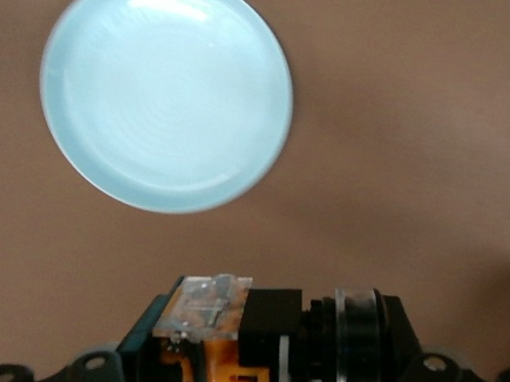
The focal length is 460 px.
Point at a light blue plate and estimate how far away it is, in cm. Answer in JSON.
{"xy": [167, 95], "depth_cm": 35.2}
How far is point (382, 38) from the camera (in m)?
0.366
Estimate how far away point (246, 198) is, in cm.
39.0
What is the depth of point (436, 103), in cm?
38.6
